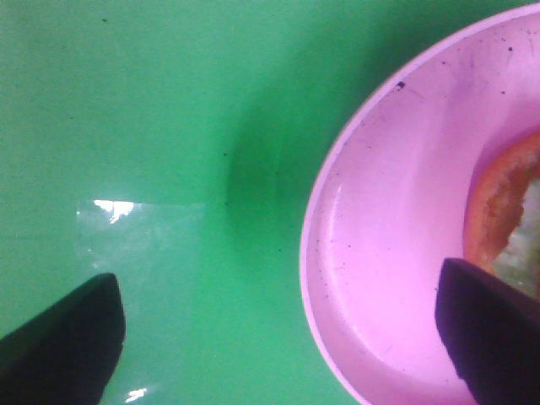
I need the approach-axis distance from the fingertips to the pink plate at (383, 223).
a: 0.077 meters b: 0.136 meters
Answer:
a: 0.077 meters
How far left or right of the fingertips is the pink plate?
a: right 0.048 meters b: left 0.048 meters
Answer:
a: right 0.048 meters
